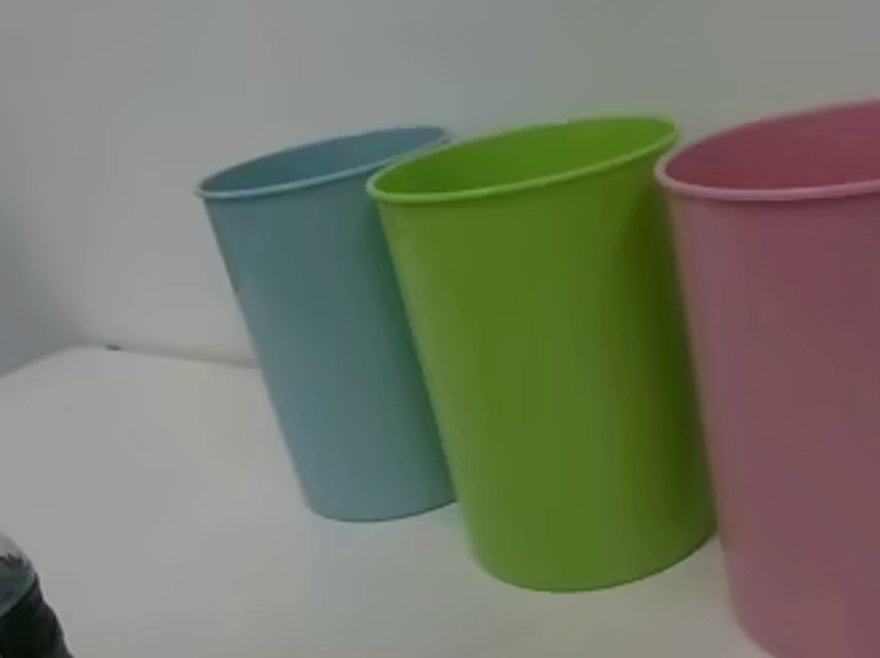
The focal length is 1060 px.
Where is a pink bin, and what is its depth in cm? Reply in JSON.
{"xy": [873, 343], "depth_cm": 38.7}
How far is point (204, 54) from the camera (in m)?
0.851
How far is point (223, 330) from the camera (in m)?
1.013
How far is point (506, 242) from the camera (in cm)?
47.8
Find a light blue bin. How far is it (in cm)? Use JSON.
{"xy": [316, 282], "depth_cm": 60.7}
